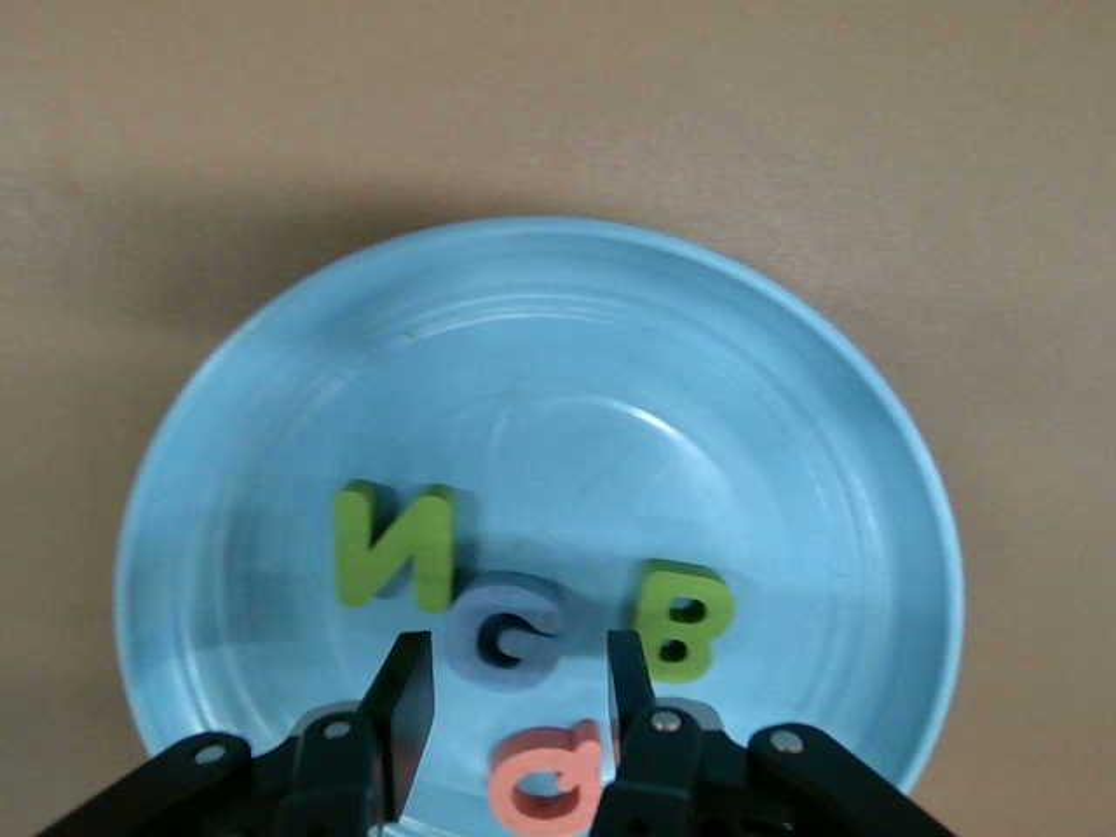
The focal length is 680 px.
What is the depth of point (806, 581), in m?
0.17
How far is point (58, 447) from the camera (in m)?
0.17
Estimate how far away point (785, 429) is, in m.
0.16
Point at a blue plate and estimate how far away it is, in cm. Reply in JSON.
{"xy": [621, 400], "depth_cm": 16.2}
